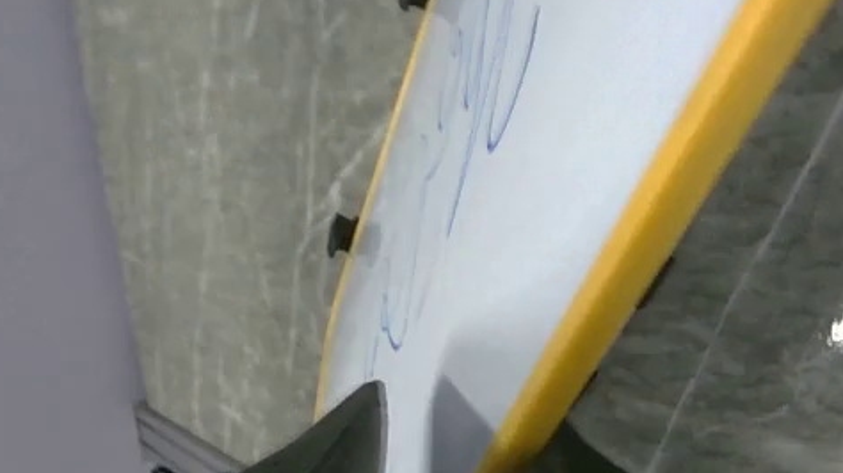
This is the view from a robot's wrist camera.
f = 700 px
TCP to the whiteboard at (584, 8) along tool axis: 55 mm
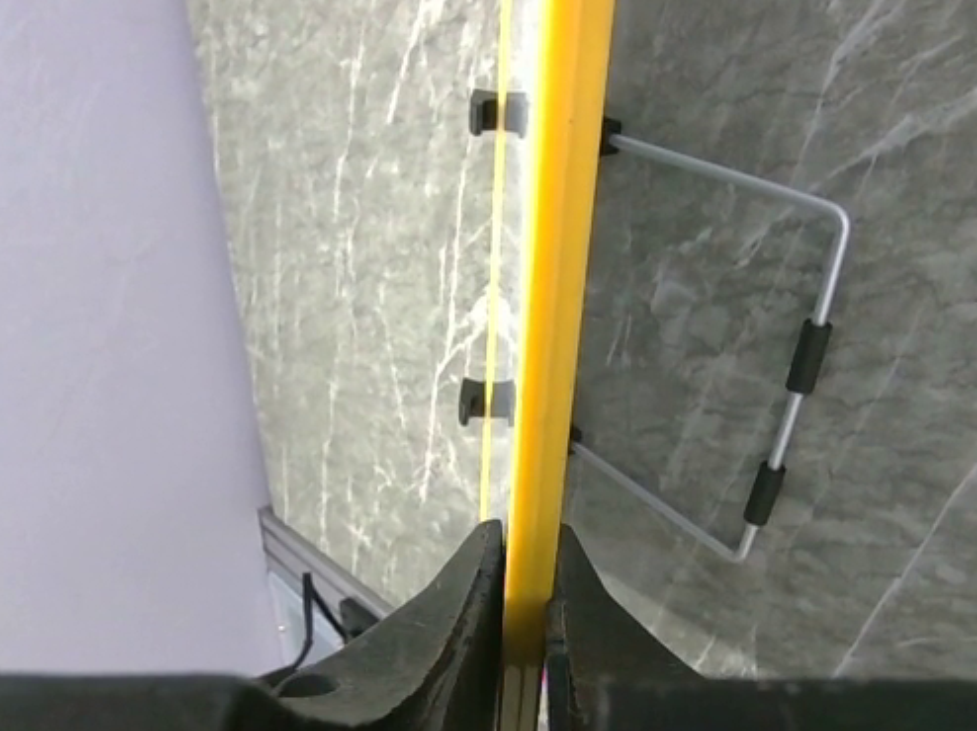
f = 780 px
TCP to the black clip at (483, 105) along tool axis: 289 mm
